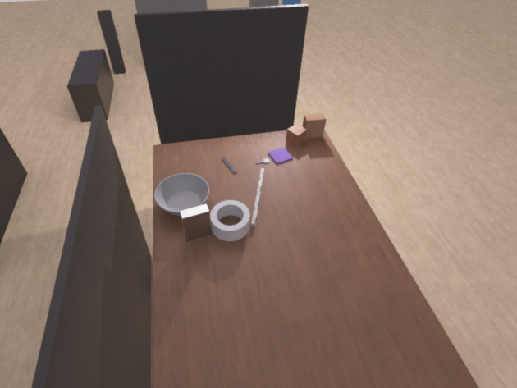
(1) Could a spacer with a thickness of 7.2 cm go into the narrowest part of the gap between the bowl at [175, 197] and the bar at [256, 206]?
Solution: yes
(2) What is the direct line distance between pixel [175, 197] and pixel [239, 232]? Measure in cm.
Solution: 25.4
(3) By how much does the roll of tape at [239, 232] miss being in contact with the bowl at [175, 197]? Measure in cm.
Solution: 3.2
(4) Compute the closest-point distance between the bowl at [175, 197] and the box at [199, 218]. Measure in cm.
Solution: 3.5
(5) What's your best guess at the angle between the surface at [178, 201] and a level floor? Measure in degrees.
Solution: 0
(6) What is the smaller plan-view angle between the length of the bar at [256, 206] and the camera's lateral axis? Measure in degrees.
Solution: 83
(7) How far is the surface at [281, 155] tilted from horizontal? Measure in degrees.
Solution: 0
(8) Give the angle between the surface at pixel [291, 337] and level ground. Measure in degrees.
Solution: 0
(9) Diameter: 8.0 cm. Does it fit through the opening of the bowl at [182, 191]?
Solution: yes
